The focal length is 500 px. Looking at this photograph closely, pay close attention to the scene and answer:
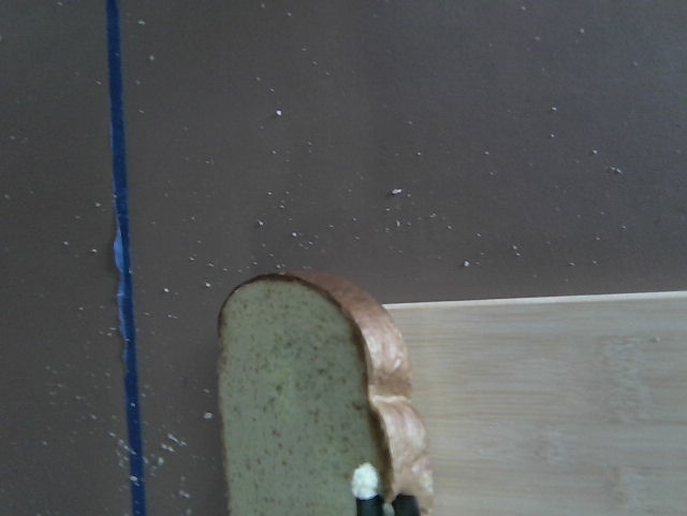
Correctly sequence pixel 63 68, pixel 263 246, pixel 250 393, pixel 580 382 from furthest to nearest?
1. pixel 63 68
2. pixel 263 246
3. pixel 580 382
4. pixel 250 393

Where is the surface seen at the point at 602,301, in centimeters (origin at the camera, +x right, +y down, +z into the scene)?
(11.8, 2.1, 22.6)

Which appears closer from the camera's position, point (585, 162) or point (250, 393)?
point (250, 393)

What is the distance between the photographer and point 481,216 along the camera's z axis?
25.2 cm

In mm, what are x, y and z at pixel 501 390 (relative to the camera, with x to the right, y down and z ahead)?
(75, 64, 237)

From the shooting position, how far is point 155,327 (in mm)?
303

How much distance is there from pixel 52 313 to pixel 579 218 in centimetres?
32.1

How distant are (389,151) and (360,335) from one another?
5.13 inches

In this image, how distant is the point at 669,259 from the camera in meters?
0.23

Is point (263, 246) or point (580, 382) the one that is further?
point (263, 246)

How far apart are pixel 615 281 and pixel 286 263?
6.61 inches

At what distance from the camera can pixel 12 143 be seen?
1.090 feet

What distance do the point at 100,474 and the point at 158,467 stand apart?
0.04 metres

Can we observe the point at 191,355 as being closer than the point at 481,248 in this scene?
No

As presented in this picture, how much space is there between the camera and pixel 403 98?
262 millimetres

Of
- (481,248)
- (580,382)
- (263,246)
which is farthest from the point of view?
(263,246)

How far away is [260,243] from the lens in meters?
0.28

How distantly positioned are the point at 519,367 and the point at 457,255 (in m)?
0.06

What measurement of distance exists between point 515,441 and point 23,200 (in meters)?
0.33

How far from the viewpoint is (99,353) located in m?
0.32

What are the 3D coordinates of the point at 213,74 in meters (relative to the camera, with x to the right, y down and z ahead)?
(-0.077, -0.107, 0.291)

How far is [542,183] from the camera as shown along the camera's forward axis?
0.801 feet

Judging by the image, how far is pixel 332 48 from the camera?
27.2cm
